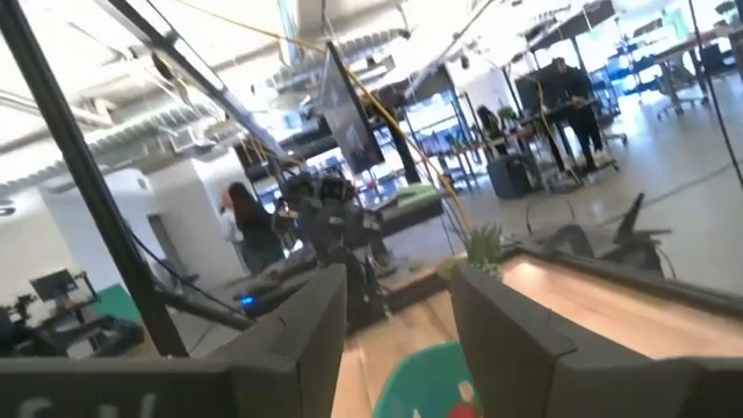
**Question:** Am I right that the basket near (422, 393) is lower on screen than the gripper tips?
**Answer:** Yes.

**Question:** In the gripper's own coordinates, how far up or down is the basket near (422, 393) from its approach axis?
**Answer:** Move the gripper 24.4 centimetres down.

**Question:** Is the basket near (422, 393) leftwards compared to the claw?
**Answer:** No

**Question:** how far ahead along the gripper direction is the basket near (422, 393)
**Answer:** 18.9 centimetres along the approach axis.

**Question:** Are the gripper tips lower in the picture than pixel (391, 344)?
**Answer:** No.

